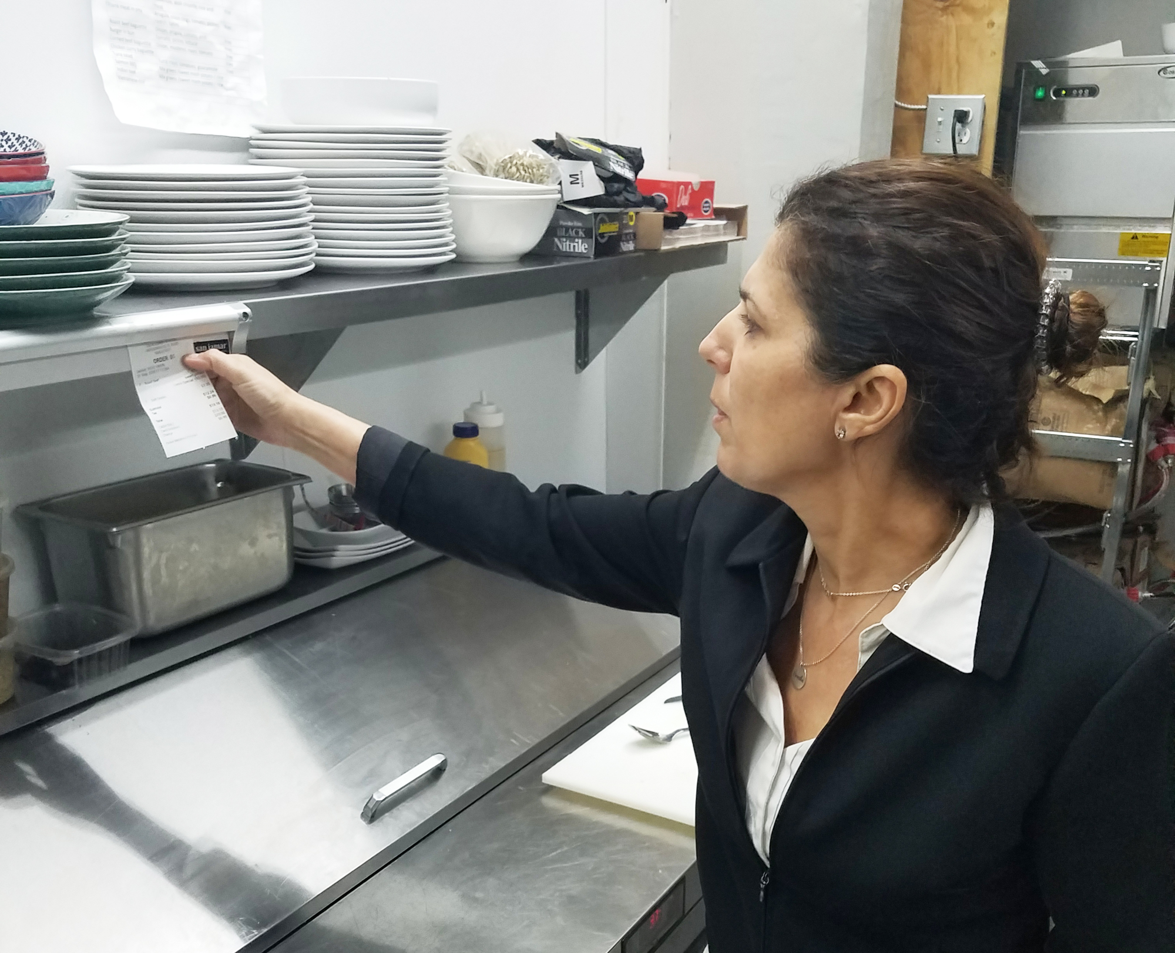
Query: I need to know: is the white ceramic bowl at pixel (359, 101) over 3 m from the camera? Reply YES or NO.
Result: NO
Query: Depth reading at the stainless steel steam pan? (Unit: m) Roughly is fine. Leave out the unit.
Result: 1.9
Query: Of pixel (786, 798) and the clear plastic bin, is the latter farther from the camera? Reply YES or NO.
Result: YES
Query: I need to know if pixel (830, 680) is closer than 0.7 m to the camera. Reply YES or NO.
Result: NO
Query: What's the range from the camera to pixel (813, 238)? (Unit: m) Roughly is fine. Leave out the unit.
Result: 1.6
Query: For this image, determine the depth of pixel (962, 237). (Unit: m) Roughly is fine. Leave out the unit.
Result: 1.5
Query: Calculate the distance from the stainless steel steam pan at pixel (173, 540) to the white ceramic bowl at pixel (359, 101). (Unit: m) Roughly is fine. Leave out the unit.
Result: 0.6
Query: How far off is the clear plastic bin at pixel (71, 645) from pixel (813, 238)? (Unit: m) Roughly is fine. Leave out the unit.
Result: 1.0
